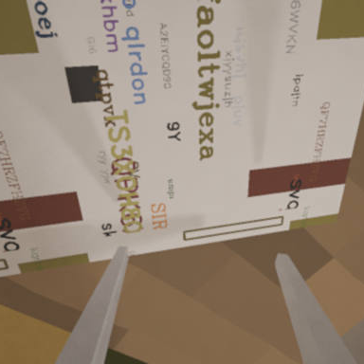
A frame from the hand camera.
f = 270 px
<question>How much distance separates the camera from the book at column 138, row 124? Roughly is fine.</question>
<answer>13 cm</answer>
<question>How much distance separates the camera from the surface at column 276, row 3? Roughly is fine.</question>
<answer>12 cm</answer>
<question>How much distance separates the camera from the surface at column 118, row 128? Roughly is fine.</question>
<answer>13 cm</answer>
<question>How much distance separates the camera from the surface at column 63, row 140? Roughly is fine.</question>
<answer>12 cm</answer>
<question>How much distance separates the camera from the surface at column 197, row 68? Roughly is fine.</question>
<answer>12 cm</answer>
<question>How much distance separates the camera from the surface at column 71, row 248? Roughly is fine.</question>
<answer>15 cm</answer>
